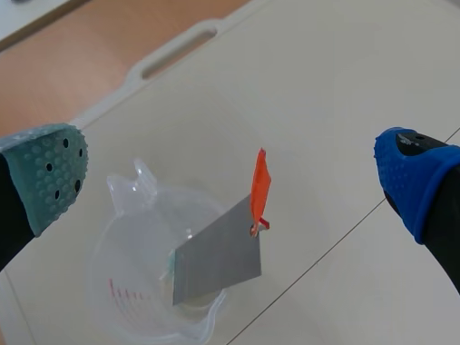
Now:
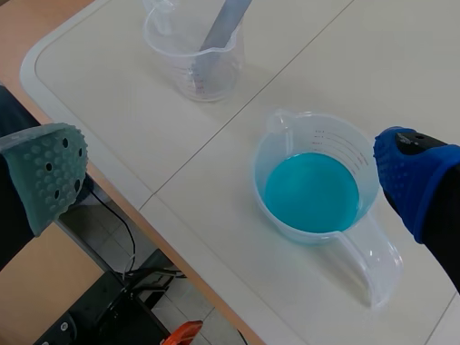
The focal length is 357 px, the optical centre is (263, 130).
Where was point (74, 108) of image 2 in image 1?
[20, 287]
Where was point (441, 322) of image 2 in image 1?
out of view
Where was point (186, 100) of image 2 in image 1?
[160, 306]
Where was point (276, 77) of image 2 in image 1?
[285, 292]
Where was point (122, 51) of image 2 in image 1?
[96, 204]
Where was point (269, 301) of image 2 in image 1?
out of view
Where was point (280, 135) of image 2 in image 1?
out of view
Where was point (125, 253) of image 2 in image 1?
hidden
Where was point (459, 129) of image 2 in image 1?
out of view
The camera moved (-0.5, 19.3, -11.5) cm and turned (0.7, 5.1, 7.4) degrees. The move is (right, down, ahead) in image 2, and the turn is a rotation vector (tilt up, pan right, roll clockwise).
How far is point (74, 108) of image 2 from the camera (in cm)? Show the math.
Match in image 1: (20, 287)
Lens distortion: too large to triangulate
Estimated depth: about 39.8 cm
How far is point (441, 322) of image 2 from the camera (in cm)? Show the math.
Match in image 1: out of view, so can't triangulate
Estimated depth: about 28.1 cm
